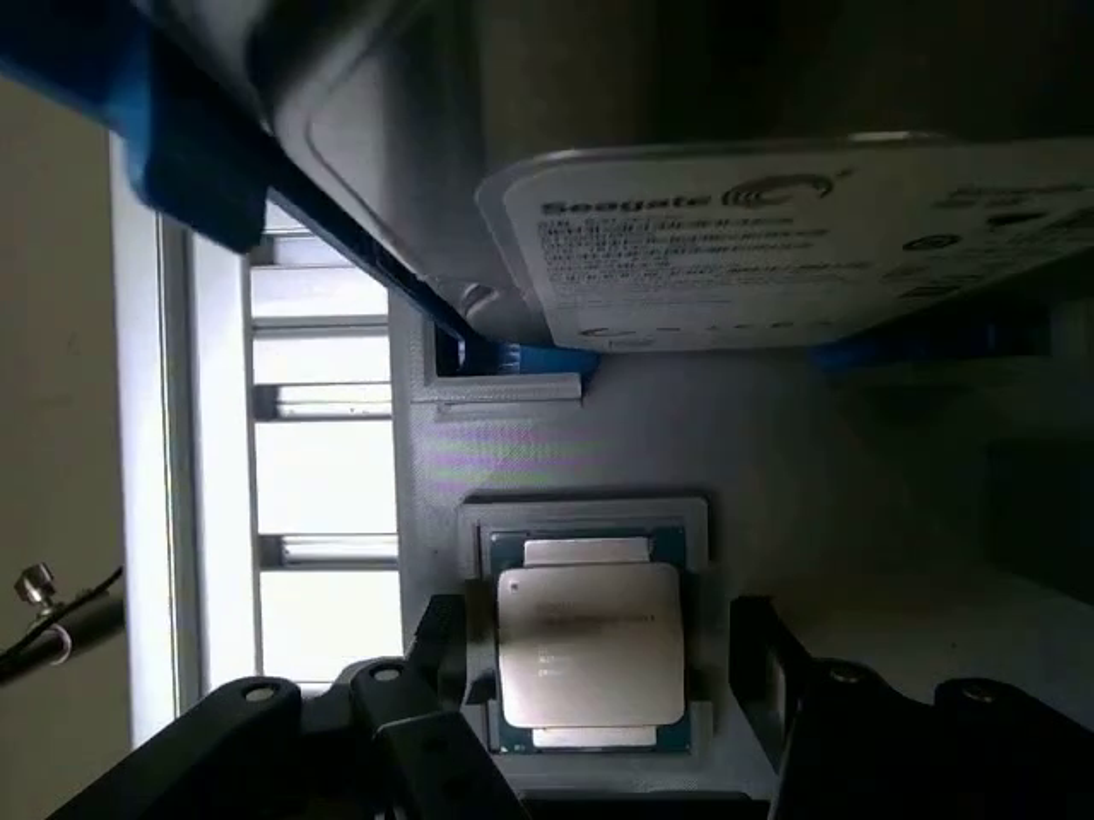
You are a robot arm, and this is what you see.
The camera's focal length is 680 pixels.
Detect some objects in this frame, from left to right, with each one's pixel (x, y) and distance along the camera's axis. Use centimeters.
- blue plastic bracket: [194, 158], 4.0 cm
- silver computer processor: [588, 644], 14.9 cm

